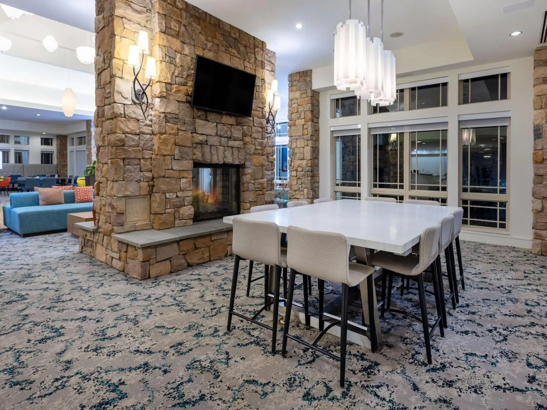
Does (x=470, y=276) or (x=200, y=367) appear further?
(x=470, y=276)

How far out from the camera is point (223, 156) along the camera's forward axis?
470 cm

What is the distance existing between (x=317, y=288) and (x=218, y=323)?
1.23 m

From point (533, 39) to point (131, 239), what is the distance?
5.37 metres

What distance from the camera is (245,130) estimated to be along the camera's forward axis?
5017 millimetres

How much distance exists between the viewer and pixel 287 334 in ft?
6.80

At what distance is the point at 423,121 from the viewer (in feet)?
18.9

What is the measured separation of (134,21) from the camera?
3.74 metres

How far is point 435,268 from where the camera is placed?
7.68 ft

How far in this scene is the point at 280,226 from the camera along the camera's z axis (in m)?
2.26

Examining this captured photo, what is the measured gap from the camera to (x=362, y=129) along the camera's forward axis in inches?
252

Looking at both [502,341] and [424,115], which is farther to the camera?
[424,115]

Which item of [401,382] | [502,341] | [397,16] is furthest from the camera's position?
[397,16]

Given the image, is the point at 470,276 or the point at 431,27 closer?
the point at 470,276

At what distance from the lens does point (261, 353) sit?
2125 millimetres

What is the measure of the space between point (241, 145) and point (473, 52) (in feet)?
11.6

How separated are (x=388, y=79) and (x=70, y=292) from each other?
3.66 m

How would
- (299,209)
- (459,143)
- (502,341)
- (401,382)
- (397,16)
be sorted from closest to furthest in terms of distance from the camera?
1. (401,382)
2. (502,341)
3. (299,209)
4. (397,16)
5. (459,143)

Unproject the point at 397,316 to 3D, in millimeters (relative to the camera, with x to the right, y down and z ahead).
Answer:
(1009, 901, 2691)

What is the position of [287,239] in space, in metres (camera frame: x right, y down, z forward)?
(0.09, 0.21, 2.01)

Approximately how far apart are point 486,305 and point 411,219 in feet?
3.58

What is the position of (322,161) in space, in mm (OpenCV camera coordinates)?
(1024, -911, 6958)

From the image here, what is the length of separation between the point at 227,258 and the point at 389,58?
117 inches
